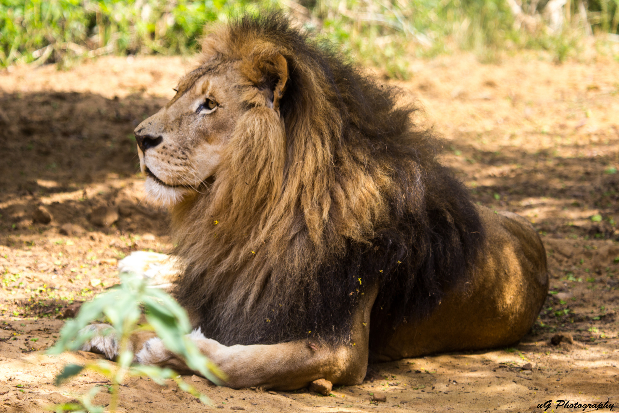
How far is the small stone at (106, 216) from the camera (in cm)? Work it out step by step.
Edge pixels: (90, 216), (118, 216)
True size ~ 23.7 cm
Apparent size = 118 - 90 = 28 px
Focal length ~ 1140 px
Distance from the camera = focal length * true size / apparent size = 1140 * 23.7 / 28 = 964.9 cm
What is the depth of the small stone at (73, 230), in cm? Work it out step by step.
Edge pixels: (60, 227), (84, 232)
True size ~ 19.6 cm
Apparent size = sqrt((84 - 60)**2 + (232 - 227)**2) = 25 px
Distance from the camera = focal length * true size / apparent size = 1140 * 19.6 / 25 = 893.8 cm
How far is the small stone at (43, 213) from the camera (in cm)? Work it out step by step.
Edge pixels: (31, 215), (52, 215)
True size ~ 16.6 cm
Apparent size = 52 - 31 = 21 px
Distance from the camera = focal length * true size / apparent size = 1140 * 16.6 / 21 = 901.1 cm
